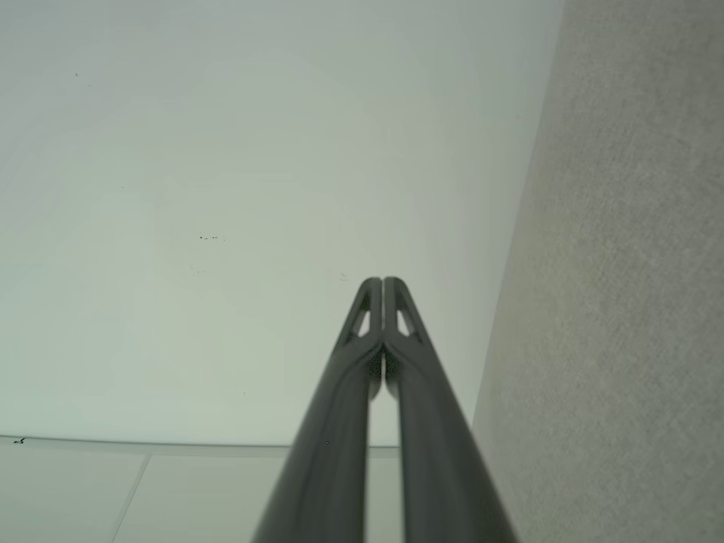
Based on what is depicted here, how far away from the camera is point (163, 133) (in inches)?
22.72

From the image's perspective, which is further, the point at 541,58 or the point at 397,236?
the point at 397,236

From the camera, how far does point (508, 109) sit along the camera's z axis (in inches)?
20.80

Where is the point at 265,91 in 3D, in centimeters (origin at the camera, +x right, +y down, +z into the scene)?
(-14.1, -26.4, 53.9)

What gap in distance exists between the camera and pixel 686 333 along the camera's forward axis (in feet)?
0.48

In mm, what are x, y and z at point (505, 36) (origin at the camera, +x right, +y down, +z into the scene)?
(194, -319, 479)

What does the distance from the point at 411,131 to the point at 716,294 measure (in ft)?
1.58

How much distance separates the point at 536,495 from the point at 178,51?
0.68m

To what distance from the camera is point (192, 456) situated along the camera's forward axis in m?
0.86

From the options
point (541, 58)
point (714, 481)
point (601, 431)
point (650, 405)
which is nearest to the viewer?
point (714, 481)

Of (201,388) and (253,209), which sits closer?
(253,209)

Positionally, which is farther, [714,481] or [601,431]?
[601,431]

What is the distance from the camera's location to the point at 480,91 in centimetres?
51.8

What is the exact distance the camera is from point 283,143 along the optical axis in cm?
57.8

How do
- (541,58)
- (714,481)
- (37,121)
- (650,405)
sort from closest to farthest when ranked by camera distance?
(714,481), (650,405), (541,58), (37,121)

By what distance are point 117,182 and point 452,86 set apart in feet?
1.82

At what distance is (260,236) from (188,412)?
492 millimetres

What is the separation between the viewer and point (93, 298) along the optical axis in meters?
0.71

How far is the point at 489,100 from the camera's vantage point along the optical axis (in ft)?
1.72

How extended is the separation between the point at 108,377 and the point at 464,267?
790 millimetres

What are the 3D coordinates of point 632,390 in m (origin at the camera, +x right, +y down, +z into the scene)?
(0.140, 0.062, 0.182)

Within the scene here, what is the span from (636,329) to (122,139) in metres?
0.70

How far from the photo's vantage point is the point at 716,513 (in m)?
0.13
